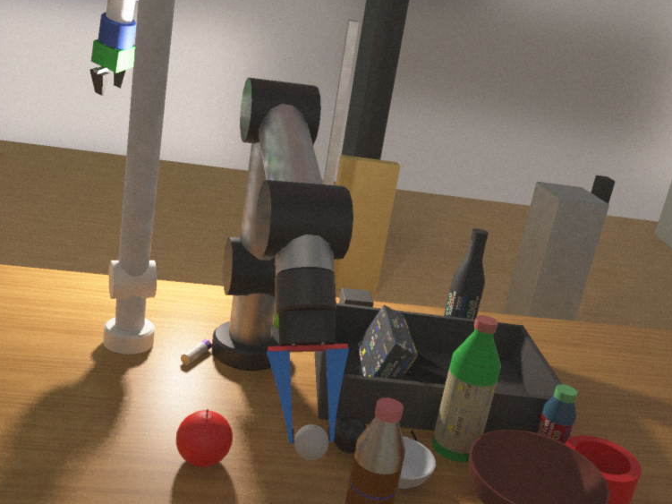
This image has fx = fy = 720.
What is the depth value of the bottle at x=468, y=392 (metres)? Just the number.
0.981
How far is the battery at x=196, y=352 from where the picture was taken (metres)? Just the number.
1.162
Compute the depth difference, the box at x=387, y=346 minus the ball at x=311, y=442. Answer in metres. Just the number.
0.323
Tell me the distance from the viewpoint to the surface at x=616, y=416. Answer in metres. Just the number.
1.210
The surface at x=483, y=391 and the surface at x=160, y=342: which one is nearer to the camera?
surface at x=483, y=391
In this picture, how far from the camera is the surface at x=210, y=428 (metres)? Just the number.
0.897
